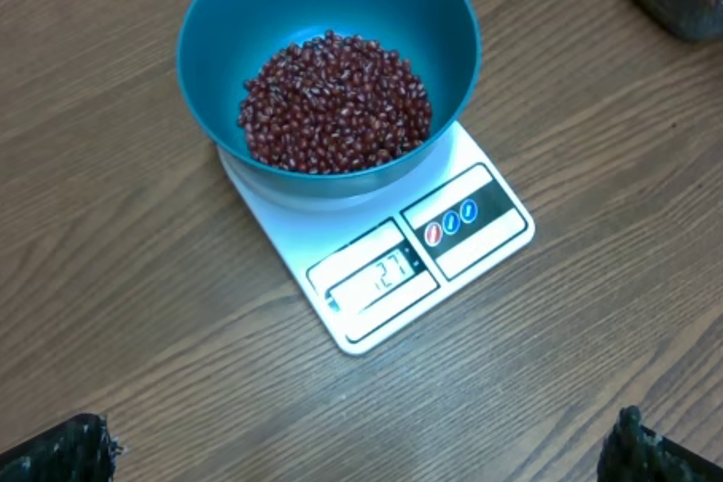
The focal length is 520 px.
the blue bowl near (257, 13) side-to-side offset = left by 6.7 centimetres
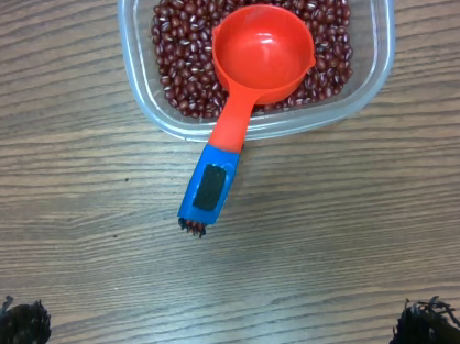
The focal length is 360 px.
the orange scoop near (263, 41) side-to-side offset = right by 2.5 centimetres
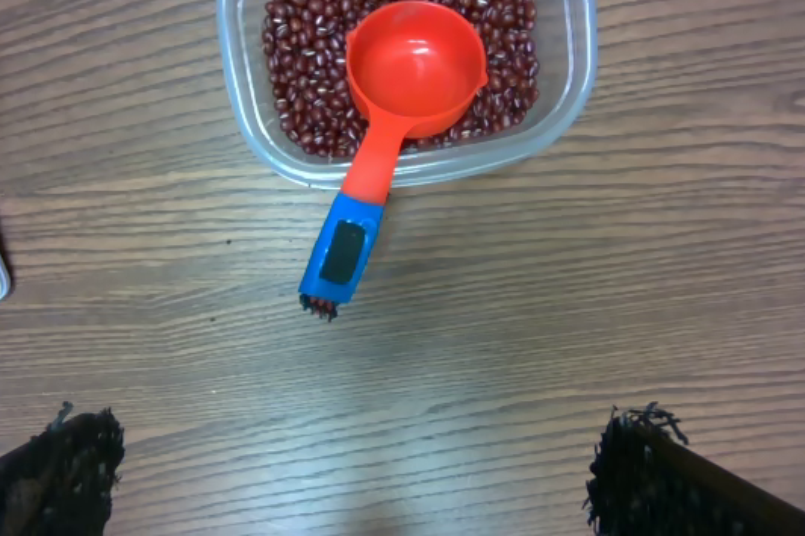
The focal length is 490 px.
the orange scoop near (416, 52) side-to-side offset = right by 2.5 centimetres
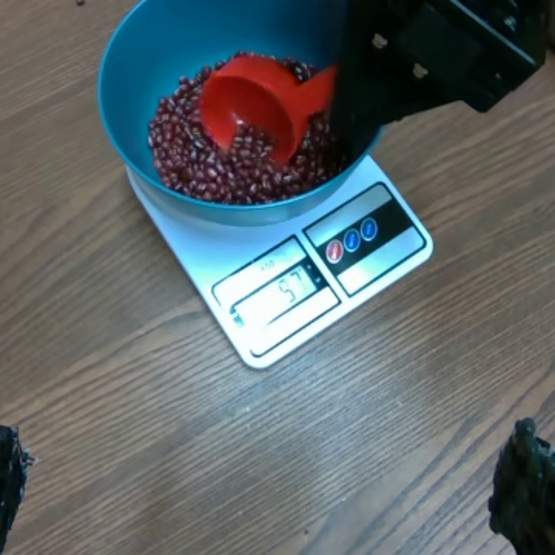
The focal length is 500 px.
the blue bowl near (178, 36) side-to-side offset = left by 5.9 centimetres
